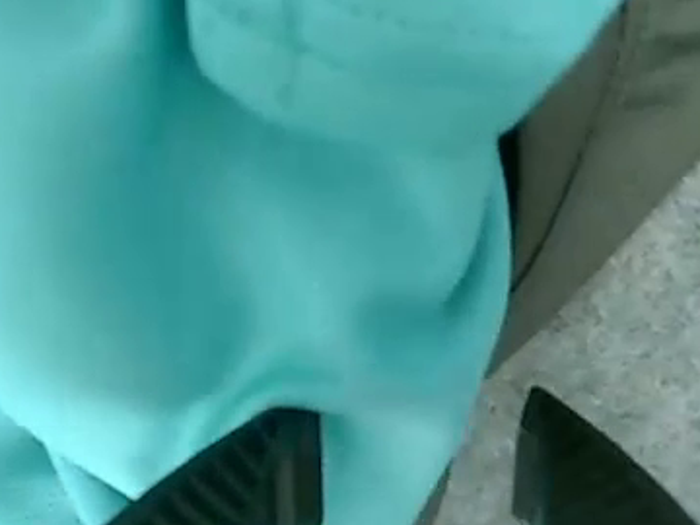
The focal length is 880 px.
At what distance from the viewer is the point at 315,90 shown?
9.8 cm

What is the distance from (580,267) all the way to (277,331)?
5.7cm

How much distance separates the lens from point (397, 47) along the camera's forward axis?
0.092 metres

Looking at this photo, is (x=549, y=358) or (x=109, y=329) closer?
(x=109, y=329)

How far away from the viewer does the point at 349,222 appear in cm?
11.2

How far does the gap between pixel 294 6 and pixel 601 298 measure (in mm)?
97

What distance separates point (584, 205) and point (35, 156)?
81 millimetres

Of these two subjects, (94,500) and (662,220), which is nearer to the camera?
(94,500)

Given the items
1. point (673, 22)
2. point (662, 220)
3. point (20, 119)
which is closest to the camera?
point (20, 119)

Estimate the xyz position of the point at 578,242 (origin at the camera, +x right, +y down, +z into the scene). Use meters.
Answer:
(0.037, -0.003, 0.143)

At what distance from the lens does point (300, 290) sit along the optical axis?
0.117 meters

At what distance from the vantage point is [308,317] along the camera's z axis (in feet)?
0.388

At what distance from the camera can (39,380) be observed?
0.121 meters

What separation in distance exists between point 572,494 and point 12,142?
79 millimetres

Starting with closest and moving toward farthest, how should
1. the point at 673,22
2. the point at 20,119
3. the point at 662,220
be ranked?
the point at 20,119 < the point at 673,22 < the point at 662,220

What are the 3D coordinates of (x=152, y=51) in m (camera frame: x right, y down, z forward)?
(-0.022, -0.024, 0.101)

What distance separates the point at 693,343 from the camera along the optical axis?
16.7 cm

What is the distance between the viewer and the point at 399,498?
0.136 meters

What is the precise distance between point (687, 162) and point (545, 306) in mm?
33

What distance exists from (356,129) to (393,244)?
0.059 feet

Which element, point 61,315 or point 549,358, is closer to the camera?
point 61,315

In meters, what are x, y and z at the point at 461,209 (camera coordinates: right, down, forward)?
(0.014, -0.007, 0.111)

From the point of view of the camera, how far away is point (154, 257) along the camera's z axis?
115 millimetres
